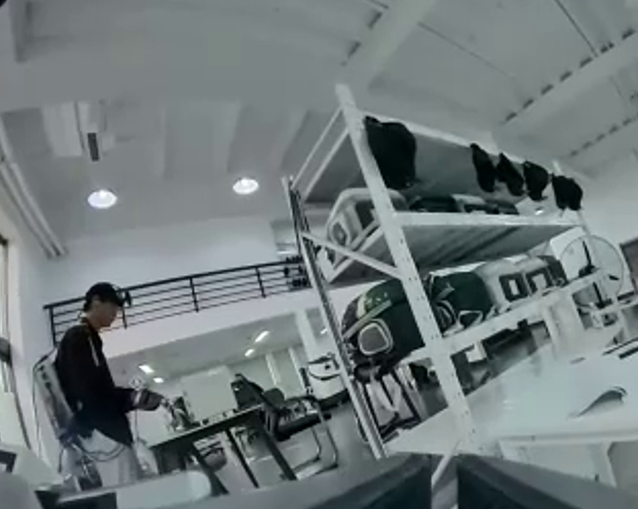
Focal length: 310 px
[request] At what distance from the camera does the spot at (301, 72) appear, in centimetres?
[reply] About 203.2 centimetres from the camera.
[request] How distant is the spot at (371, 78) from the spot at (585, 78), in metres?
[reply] approx 2.223 metres
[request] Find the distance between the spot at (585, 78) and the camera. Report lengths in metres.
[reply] Roughly 2.114 metres from the viewpoint.
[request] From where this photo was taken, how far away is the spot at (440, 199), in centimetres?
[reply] The depth is 135.7 centimetres.
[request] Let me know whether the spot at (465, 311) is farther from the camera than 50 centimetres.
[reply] Yes
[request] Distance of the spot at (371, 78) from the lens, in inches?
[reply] It's 78.5 inches away.
